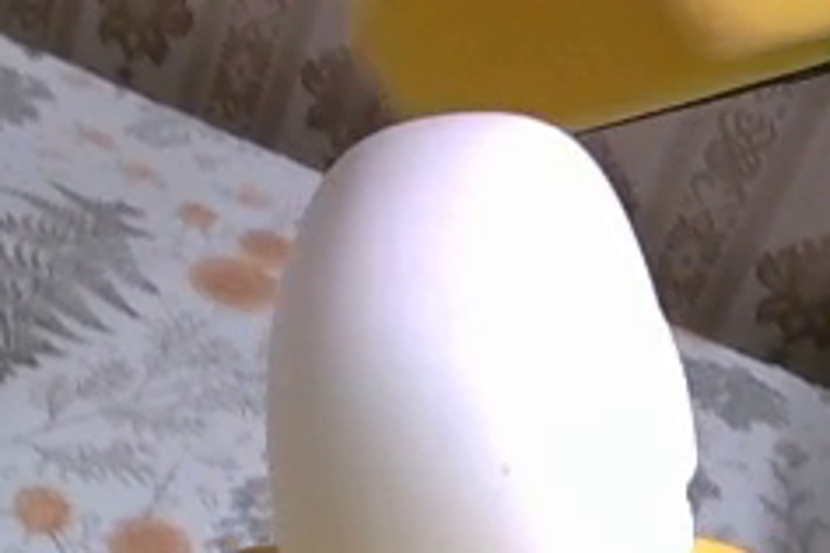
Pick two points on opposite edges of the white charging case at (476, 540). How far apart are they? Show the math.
Actual span ≈ 2.0 cm
Opposite edges: (274, 540), (691, 540)
Span in the image = 691 - 274 = 417 px
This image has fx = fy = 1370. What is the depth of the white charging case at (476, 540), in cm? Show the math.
Distance = focal length × actual span / span in the image = 1370 × 2.0 / 417 = 6.6 cm
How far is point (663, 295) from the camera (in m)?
0.781
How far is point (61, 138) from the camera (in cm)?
68.9
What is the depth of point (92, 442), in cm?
49.7
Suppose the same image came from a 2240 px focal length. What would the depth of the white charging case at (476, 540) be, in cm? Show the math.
Distance = focal length × actual span / span in the image = 2240 × 2.0 / 417 = 10.7 cm
